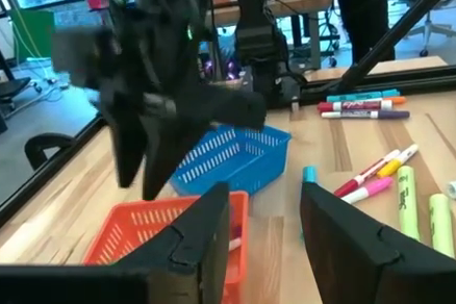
Straight-line range from the fingertips to the pink cap at 378,184: 32.7 cm.
